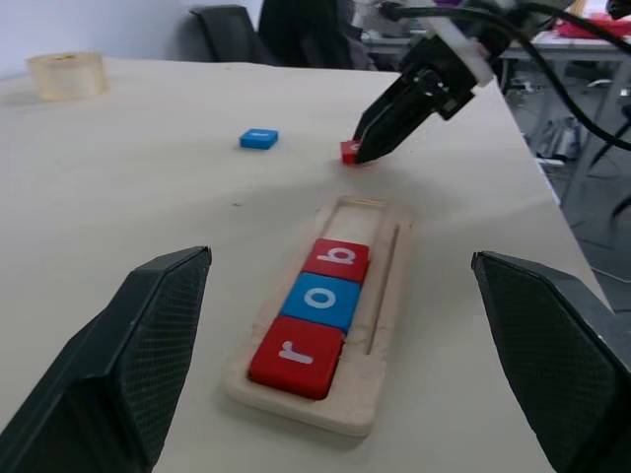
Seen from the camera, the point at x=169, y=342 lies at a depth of 7.4 centimeters.
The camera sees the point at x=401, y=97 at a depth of 28.8 centimeters.
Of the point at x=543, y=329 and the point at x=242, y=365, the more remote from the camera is the point at x=242, y=365.
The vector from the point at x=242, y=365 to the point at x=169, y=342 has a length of 8.4 centimeters.
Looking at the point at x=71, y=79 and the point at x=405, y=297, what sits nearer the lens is the point at x=405, y=297.
